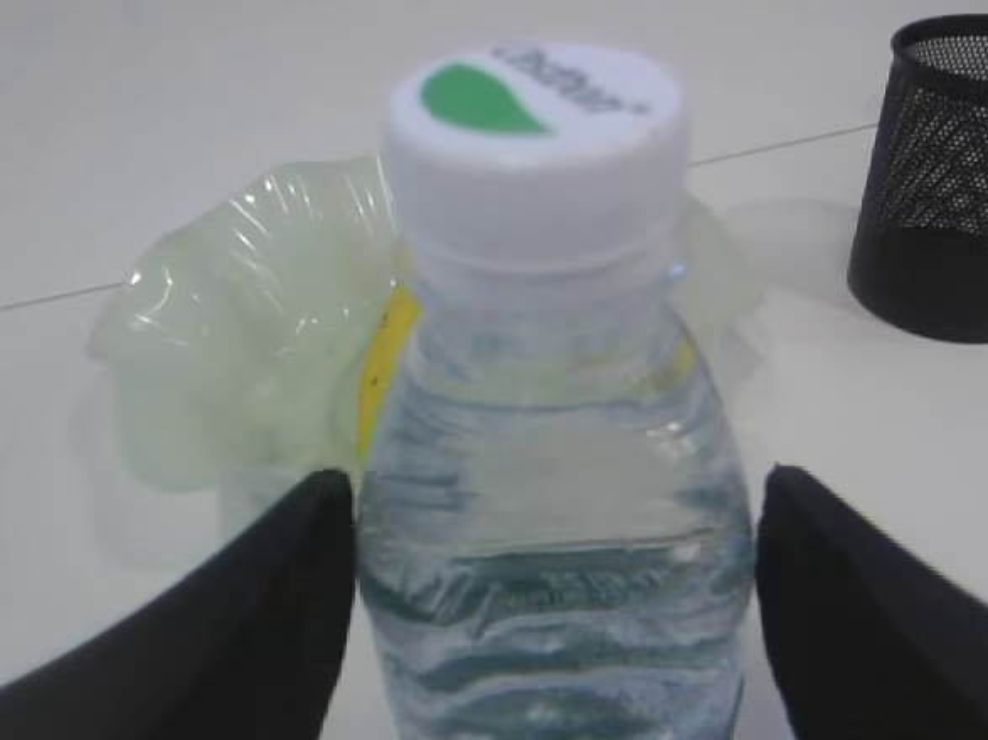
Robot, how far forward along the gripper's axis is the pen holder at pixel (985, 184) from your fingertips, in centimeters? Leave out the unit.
19.0
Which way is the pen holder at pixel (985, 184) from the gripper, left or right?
right
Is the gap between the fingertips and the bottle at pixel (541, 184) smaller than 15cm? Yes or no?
yes
